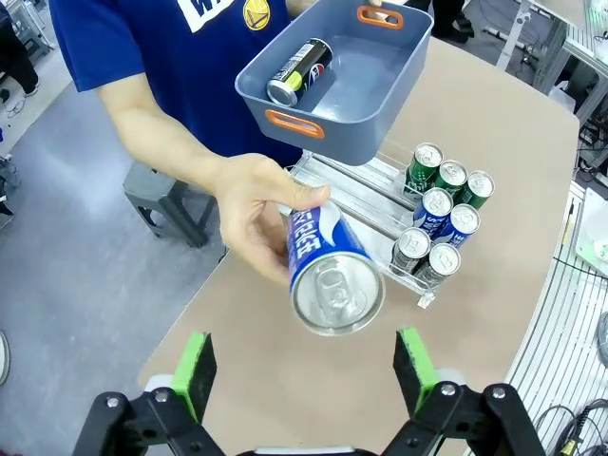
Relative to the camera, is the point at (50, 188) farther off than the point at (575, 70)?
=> yes
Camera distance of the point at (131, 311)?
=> 1.51 m
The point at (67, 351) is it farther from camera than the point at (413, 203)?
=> yes
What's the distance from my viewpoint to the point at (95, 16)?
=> 0.32 m
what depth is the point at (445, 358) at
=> 0.56 m
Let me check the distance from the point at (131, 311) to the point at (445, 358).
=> 1.48 m
